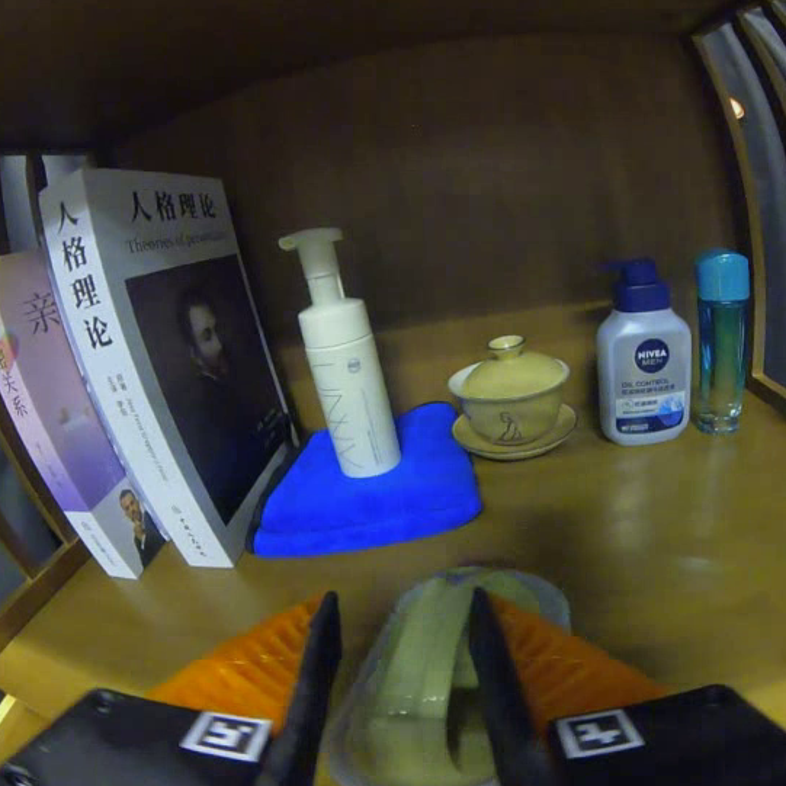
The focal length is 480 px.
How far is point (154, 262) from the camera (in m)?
0.22
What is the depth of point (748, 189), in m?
0.25
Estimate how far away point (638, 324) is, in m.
0.26
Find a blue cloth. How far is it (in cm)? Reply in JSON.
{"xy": [331, 513], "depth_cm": 26.1}
